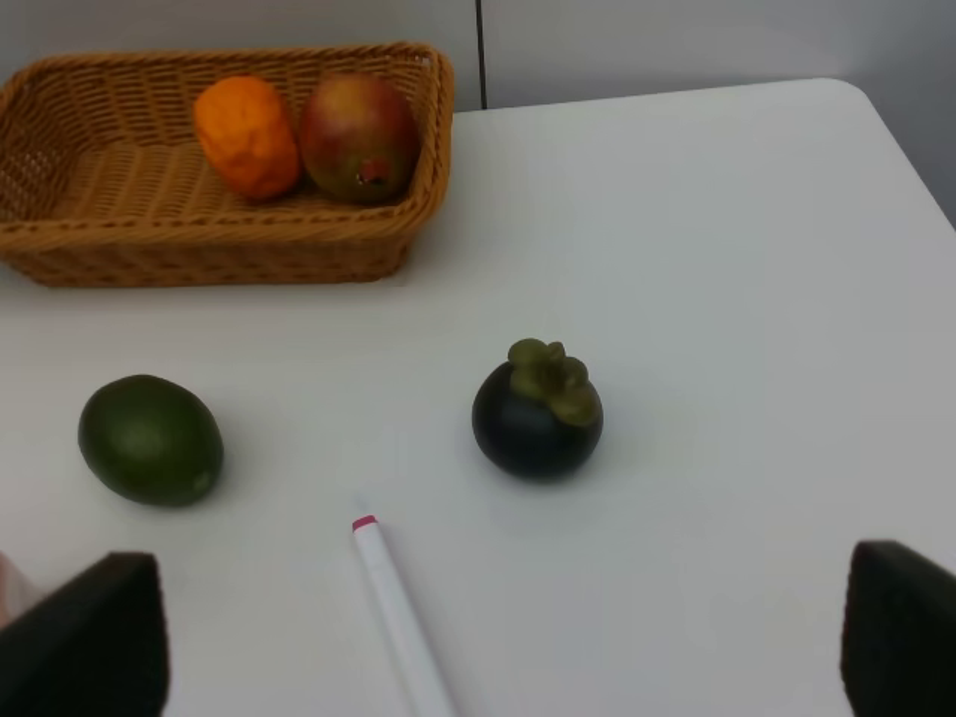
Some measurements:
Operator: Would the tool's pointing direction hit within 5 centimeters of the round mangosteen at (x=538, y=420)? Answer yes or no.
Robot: no
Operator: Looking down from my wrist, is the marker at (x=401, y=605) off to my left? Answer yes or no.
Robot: yes
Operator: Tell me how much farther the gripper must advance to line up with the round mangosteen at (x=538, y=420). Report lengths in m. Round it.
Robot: The round mangosteen at (x=538, y=420) is 0.26 meters ahead.
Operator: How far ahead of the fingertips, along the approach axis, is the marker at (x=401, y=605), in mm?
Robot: Estimated 217 millimeters.
